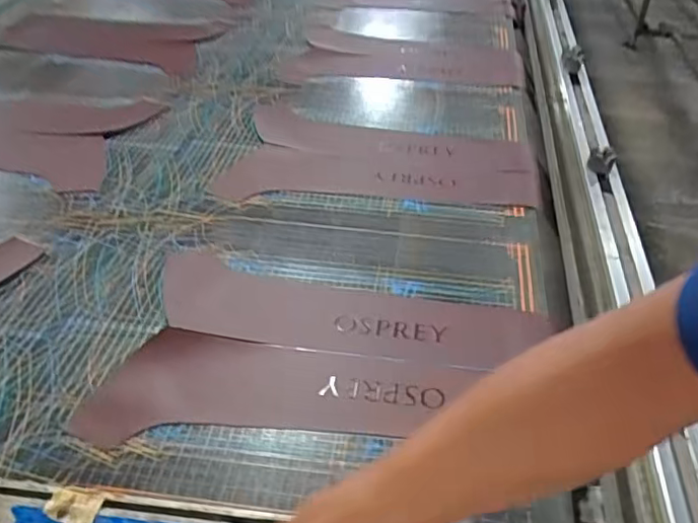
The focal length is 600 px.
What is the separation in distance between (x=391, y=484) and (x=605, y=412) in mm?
120

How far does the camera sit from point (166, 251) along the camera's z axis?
79.1cm

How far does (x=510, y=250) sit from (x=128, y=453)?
1.626 ft

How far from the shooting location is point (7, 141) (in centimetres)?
95.8

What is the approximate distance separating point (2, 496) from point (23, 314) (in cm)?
24.3

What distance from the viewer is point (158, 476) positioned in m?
0.55

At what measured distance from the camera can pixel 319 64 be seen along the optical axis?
3.991ft

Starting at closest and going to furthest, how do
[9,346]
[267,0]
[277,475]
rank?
[277,475] → [9,346] → [267,0]

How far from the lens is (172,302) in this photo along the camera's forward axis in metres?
0.71

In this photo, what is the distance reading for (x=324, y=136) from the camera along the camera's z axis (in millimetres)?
1026

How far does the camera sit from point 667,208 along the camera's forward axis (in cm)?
193.9

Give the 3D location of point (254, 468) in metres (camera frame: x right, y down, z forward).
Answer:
(-0.086, 0.189, 0.553)

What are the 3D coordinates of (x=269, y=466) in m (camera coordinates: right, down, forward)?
(-0.072, 0.188, 0.555)

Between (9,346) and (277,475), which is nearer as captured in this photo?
(277,475)

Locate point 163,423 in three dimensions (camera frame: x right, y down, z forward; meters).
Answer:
(-0.176, 0.155, 0.588)

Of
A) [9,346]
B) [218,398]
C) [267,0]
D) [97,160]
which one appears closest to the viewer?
[218,398]

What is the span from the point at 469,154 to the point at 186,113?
50.2 centimetres

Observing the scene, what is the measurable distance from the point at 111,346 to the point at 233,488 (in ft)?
0.74

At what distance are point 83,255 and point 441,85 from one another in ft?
2.34

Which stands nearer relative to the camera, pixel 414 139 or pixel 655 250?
pixel 414 139

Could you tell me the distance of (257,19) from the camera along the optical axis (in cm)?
150.6

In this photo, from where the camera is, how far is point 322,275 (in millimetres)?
747

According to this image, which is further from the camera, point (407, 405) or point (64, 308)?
point (64, 308)
